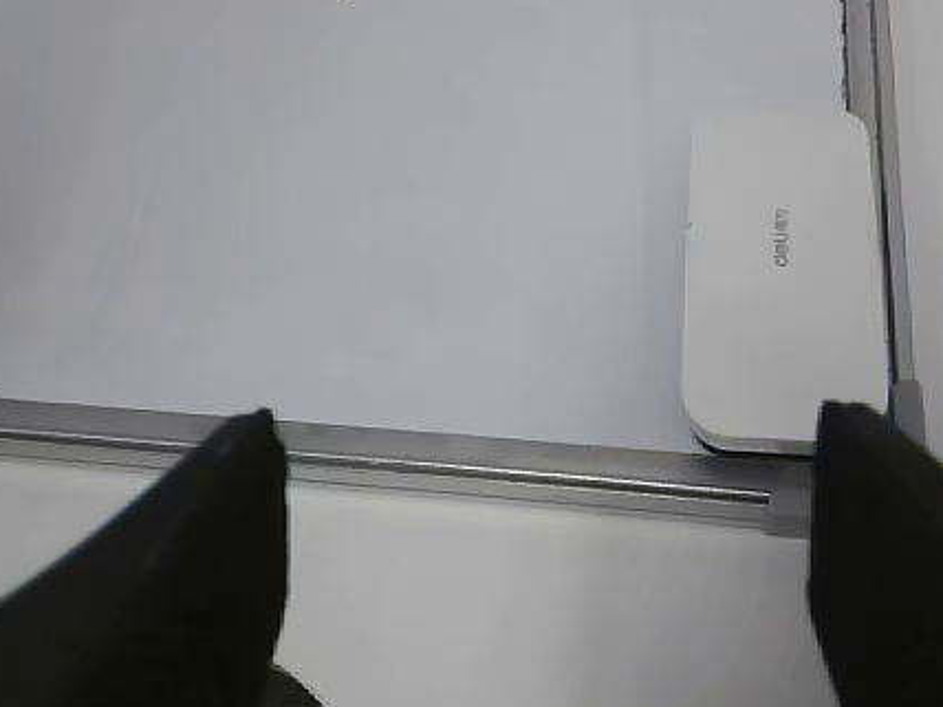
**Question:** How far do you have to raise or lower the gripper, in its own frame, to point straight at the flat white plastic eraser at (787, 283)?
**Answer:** 7.9 cm down

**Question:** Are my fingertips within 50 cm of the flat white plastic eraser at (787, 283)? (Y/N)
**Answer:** Y

